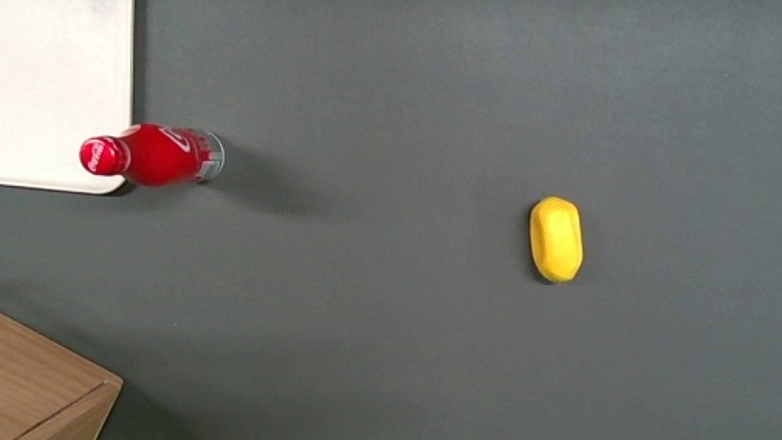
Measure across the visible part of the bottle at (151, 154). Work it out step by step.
True span ≈ 4.9 cm
Edge pixels: (151, 124), (151, 185)
Span in the image = 185 − 124 = 61 px
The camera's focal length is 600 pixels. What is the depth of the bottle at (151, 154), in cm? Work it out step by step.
Distance = focal length × true span ÷ span in the image = 600 × 4.9 ÷ 61 = 48.2 cm
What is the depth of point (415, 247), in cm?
60.1
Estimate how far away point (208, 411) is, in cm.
63.5
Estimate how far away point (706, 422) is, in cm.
62.8
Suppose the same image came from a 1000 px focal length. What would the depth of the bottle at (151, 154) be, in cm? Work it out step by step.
Distance = focal length × true span ÷ span in the image = 1000 × 4.9 ÷ 61 = 80.3 cm
